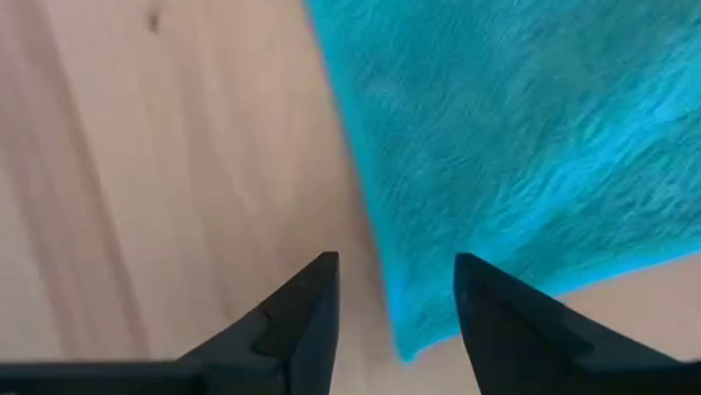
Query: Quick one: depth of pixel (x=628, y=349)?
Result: The depth is 2.3in.
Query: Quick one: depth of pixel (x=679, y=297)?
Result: The depth is 5.0in.
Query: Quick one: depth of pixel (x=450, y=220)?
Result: The depth is 4.9in.
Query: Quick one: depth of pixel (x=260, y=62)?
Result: The depth is 5.2in.
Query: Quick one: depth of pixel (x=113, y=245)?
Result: The depth is 5.1in.
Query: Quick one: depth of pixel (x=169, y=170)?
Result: The depth is 5.1in.
